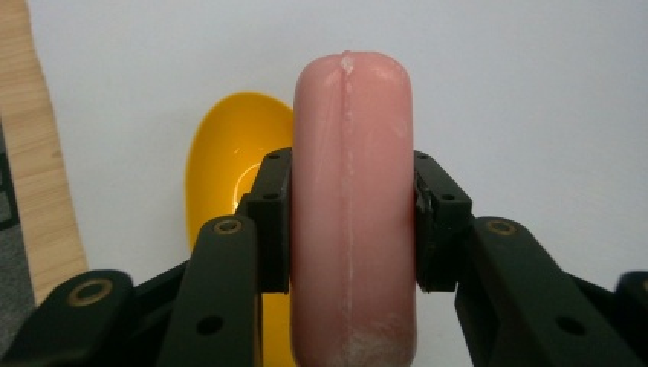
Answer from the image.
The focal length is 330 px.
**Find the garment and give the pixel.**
Not found.

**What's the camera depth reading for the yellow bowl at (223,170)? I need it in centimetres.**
Approx. 17.3 cm.

